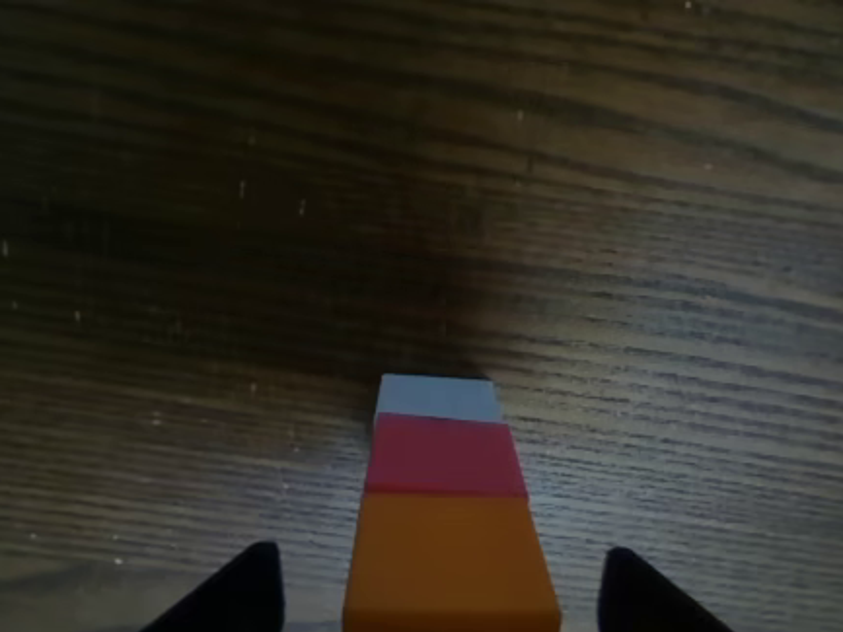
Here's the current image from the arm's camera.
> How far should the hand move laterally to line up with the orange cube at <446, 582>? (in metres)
It comes to 0.002 m right.
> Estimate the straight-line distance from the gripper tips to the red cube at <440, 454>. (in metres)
Distance is 0.022 m.
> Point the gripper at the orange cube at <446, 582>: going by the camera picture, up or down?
Up, in the image.
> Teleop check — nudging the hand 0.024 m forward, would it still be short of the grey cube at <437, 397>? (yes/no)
Yes.
